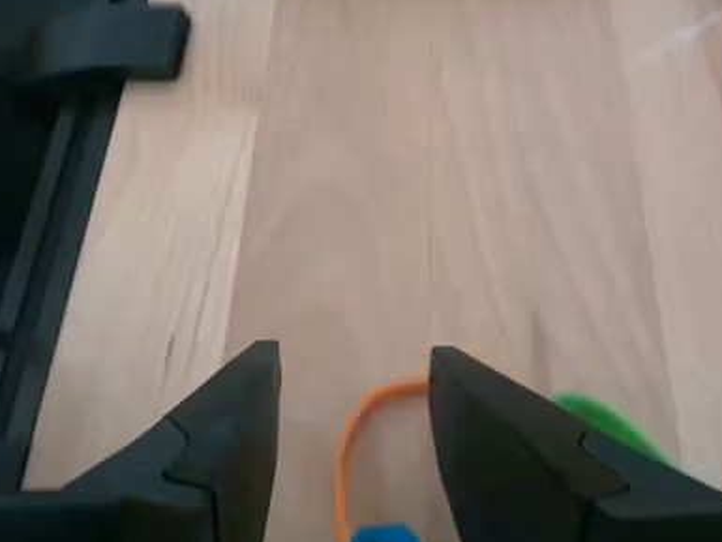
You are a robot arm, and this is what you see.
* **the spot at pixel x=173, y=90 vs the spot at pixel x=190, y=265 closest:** The spot at pixel x=190, y=265
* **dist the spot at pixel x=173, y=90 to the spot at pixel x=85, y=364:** 0.081 m
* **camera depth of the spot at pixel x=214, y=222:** 0.151 m
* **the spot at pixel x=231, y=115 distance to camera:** 0.164 m
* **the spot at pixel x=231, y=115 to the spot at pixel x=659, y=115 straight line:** 0.106 m
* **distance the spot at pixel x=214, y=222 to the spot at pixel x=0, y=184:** 0.065 m
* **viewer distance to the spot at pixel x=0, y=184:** 0.160 m
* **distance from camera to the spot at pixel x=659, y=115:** 0.148 m
